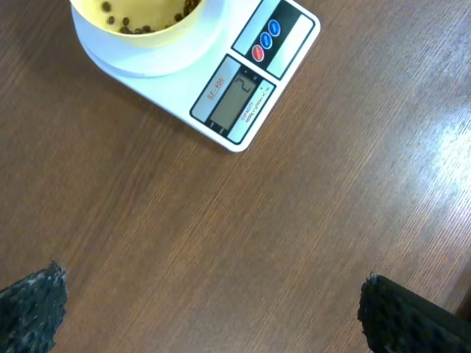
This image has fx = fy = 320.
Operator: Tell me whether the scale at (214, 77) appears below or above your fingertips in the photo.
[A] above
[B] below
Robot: [A] above
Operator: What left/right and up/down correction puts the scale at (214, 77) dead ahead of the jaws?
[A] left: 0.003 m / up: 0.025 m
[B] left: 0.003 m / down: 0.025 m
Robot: [A] left: 0.003 m / up: 0.025 m
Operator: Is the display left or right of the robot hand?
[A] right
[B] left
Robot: [A] right
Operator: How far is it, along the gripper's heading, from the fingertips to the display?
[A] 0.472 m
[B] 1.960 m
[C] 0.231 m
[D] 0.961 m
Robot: [C] 0.231 m
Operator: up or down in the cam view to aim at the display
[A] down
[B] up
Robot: [B] up
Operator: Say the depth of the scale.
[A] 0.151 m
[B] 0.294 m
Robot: [B] 0.294 m
